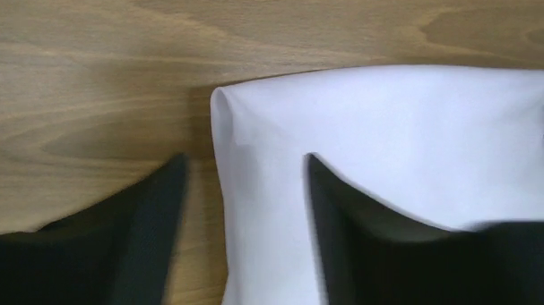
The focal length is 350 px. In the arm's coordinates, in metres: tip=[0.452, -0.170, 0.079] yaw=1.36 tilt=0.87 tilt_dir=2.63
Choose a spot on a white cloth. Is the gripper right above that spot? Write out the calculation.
White cloth: pixel (374, 139)
Going straight down, the gripper lands at: (217, 144)
Offset right in the picture ≈ 0.095 m
Offset up in the picture ≈ 0.000 m
Picture right, in the arm's axes = (cos(yaw), sin(yaw)) = (cos(1.36), sin(1.36)) = (0.209, 0.978)
Picture up, in the arm's axes = (-sin(yaw), cos(yaw)) = (-0.978, 0.209)
Move = offset right * picture right + offset up * picture up = 0.095 * (0.209, 0.978) + 0.000 * (-0.978, 0.209) = (0.020, 0.093) m
Target = tip + move = (0.452, -0.170) + (0.020, 0.093) = (0.472, -0.077) m
Distance to move = sqrt(0.020^2 + 0.093^2) = 0.095 m
Lined up (within 0.02 m)? 0.095 >= 0.02, so no
